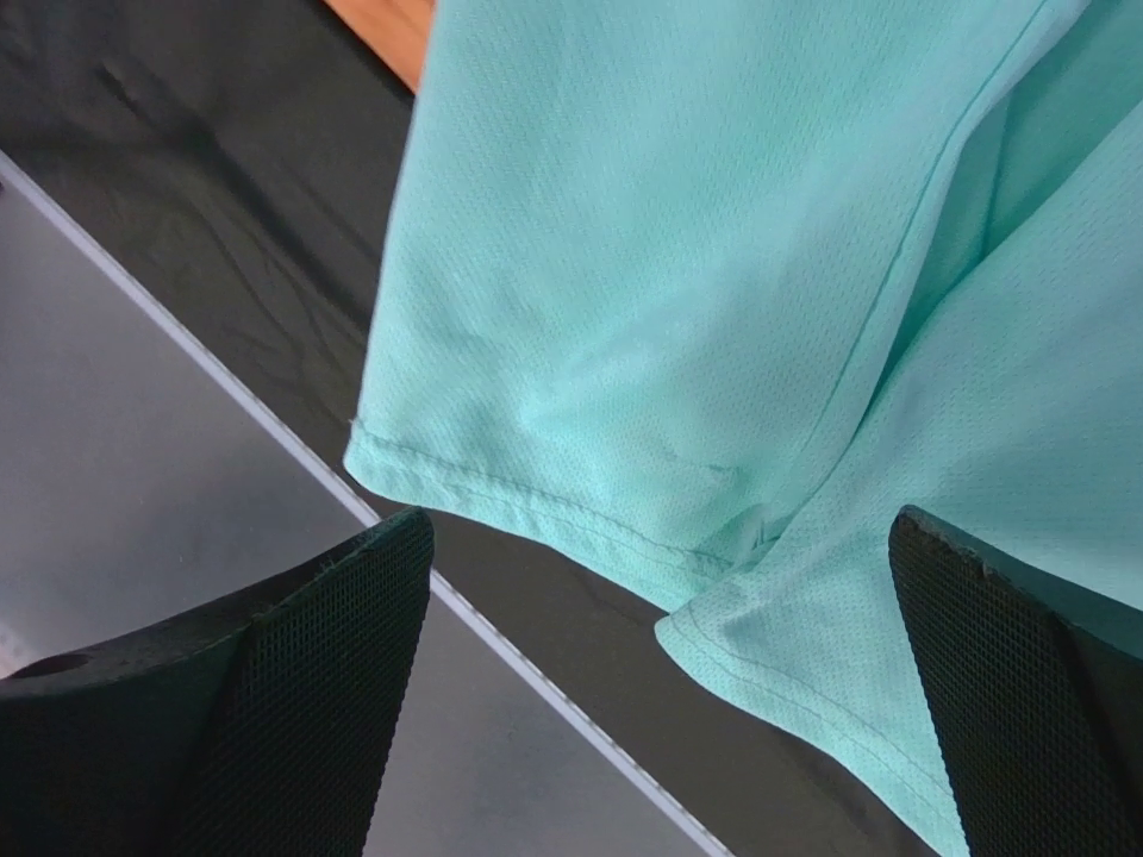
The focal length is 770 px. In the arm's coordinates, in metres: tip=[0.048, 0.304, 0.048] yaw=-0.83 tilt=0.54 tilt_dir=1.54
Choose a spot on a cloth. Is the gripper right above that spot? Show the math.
Cloth: at (978, 260)
Spot straight below the gripper: (688, 483)
Offset right in the image ≈ 0.047 m
Offset up in the image ≈ 0.047 m
Image right, in the arm's axes = (cos(yaw), sin(yaw)) = (cos(-0.83), sin(-0.83)) = (0.675, -0.738)
Image up, in the arm's axes = (-sin(yaw), cos(yaw)) = (0.738, 0.675)
Move = offset right × image right + offset up × image up = 0.047 × (0.675, -0.738) + 0.047 × (0.738, 0.675) = (0.066, -0.003) m
Goal = tip + move = (0.048, 0.304) + (0.066, -0.003) = (0.114, 0.301) m
Distance to move = √(0.066² + (-0.003)²) = 0.066 m
Lined up (within 0.02 m)? 0.066 ≥ 0.02, so no
